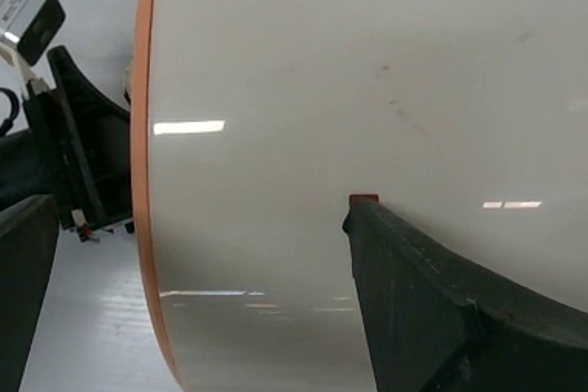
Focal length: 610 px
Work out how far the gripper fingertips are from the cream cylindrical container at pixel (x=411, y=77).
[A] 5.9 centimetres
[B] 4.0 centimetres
A
